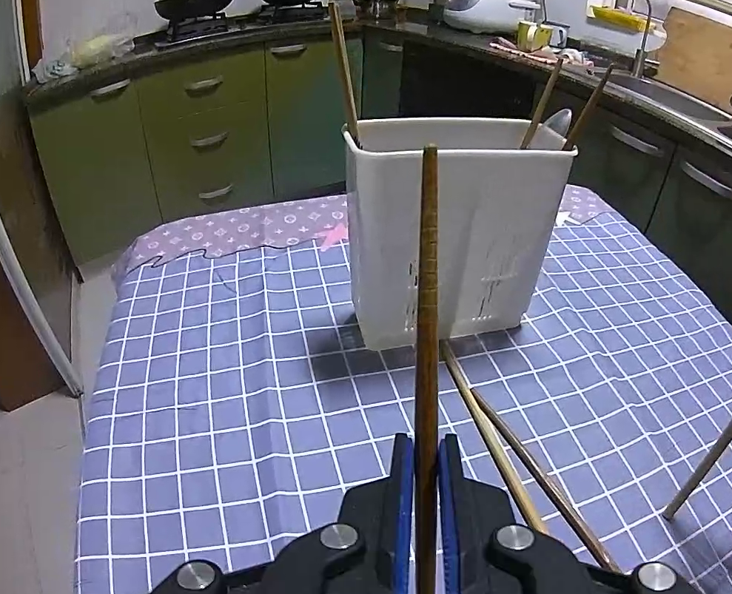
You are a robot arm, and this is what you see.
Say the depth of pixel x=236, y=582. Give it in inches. 2.7 inches
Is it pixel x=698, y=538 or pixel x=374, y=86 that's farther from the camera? pixel x=374, y=86
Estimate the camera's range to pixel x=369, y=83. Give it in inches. 66.1 inches
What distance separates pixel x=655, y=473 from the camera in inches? 9.8 inches
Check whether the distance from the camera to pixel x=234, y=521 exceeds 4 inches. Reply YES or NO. YES
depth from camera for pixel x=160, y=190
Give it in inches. 62.8 inches
